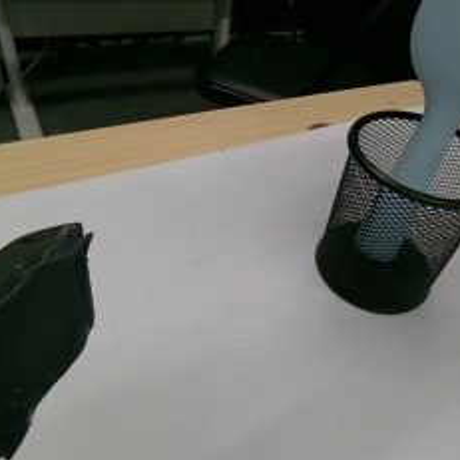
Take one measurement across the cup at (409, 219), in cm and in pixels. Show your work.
Actual size ≈ 7.8 cm
Edges: (345, 172), (454, 252)
Size in the image = √((454 − 345)² + (252 − 172)²) = 135 px
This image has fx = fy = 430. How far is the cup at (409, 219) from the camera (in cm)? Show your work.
Depth = focal length × actual size ÷ size in the image = 430 × 7.8 ÷ 135 = 24.8 cm
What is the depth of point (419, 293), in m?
0.275
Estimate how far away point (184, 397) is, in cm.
22.1
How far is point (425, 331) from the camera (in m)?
0.277
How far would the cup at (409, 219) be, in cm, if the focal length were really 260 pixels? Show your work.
Depth = focal length × actual size ÷ size in the image = 260 × 7.8 ÷ 135 = 15.0 cm
